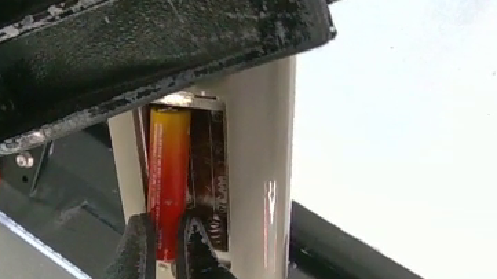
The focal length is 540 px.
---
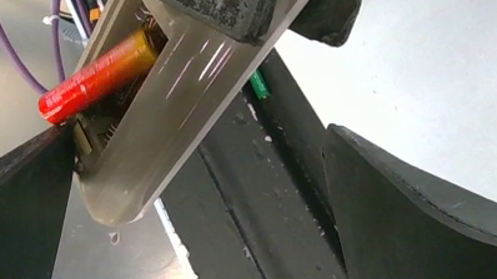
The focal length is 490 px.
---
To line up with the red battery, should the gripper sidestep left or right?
left
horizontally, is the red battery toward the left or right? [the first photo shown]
left
